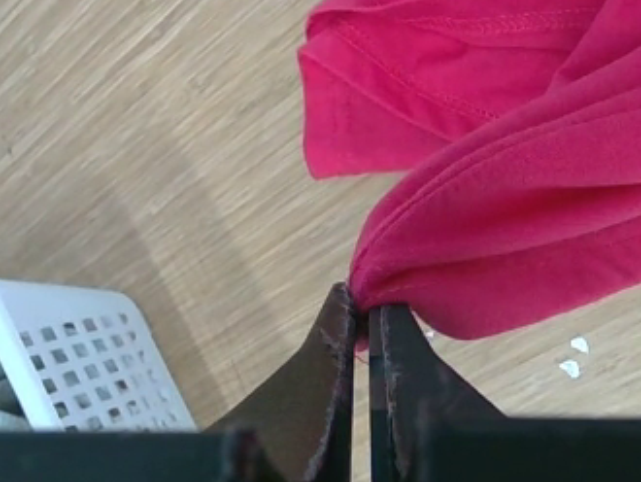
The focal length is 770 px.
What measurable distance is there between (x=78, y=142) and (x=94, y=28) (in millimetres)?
60

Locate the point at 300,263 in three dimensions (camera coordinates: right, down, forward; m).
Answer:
(-0.009, 0.010, 0.350)

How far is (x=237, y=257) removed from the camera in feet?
1.20

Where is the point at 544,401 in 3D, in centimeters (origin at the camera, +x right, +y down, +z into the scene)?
(9.0, 6.4, 30.1)

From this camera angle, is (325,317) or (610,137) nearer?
(325,317)

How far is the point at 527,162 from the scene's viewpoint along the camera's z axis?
0.17 m

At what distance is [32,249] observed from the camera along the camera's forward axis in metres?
0.44

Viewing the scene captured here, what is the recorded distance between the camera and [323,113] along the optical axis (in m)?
0.32

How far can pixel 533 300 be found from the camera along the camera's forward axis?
0.18 meters

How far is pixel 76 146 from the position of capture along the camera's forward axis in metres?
0.41

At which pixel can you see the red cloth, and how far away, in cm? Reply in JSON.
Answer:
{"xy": [618, 72], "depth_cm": 19.4}

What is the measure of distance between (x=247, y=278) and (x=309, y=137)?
80 mm

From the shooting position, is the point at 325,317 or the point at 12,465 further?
the point at 325,317

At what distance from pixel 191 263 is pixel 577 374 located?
7.50 inches

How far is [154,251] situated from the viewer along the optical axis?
15.45 inches

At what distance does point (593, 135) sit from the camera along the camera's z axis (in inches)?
6.70

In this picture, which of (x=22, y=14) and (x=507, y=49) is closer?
(x=507, y=49)

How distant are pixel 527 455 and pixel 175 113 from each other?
1.172ft
